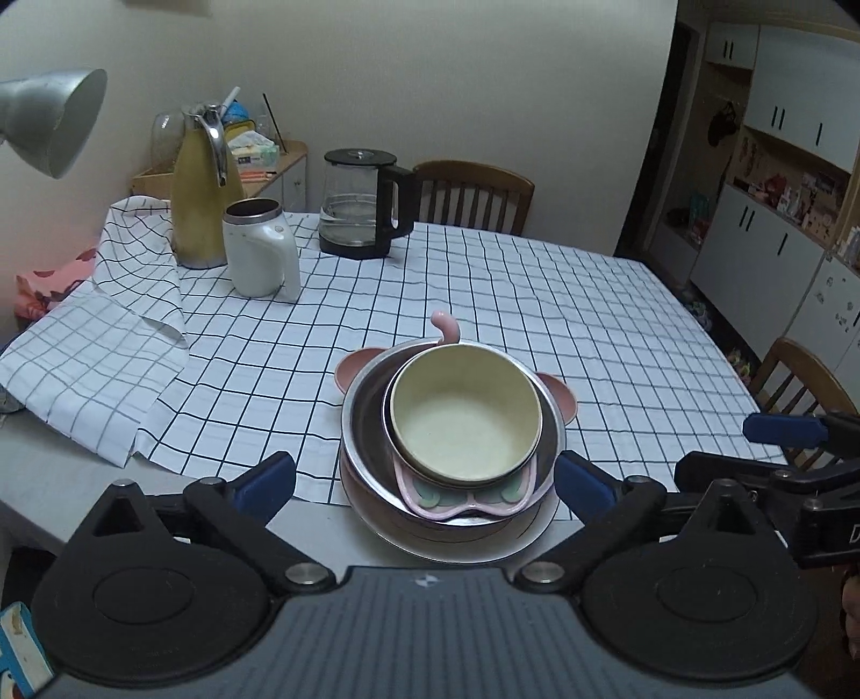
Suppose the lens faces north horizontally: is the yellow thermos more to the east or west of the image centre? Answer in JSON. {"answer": "west"}
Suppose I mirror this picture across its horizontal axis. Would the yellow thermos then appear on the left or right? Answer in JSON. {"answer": "left"}
